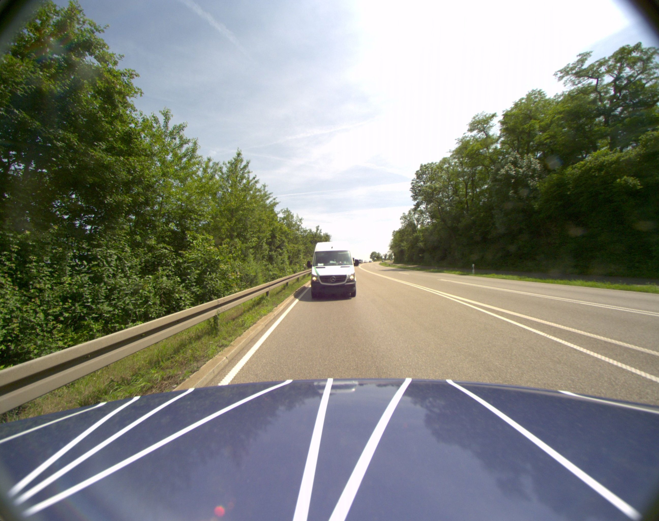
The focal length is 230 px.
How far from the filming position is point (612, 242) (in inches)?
643

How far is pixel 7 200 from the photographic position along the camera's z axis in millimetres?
3883

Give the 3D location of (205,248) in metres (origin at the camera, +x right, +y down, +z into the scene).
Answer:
(-4.95, -0.59, 9.10)

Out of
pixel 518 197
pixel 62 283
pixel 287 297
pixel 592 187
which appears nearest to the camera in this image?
pixel 62 283

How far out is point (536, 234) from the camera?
2561cm

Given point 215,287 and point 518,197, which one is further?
point 518,197

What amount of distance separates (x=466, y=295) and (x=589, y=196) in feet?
49.5

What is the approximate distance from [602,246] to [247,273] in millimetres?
25149

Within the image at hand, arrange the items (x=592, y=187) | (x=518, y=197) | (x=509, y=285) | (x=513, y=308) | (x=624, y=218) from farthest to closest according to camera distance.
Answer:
1. (x=518, y=197)
2. (x=592, y=187)
3. (x=624, y=218)
4. (x=509, y=285)
5. (x=513, y=308)

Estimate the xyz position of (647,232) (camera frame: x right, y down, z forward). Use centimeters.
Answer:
(2066, -198, 1508)

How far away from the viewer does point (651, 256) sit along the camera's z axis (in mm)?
15215

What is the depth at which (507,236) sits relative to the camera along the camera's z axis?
87.8ft

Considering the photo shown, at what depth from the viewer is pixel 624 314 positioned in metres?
6.19

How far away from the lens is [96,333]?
471 centimetres

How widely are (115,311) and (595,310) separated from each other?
13210mm

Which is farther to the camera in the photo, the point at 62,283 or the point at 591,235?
the point at 591,235

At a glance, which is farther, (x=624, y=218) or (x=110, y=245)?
(x=624, y=218)

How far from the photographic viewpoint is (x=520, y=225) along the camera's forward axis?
942 inches

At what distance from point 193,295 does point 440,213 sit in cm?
4239

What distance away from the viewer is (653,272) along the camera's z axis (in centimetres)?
1417

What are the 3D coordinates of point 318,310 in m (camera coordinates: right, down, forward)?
(-0.41, 1.65, 8.08)

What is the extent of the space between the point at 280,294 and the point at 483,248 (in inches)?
1216

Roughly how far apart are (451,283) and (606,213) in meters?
12.9
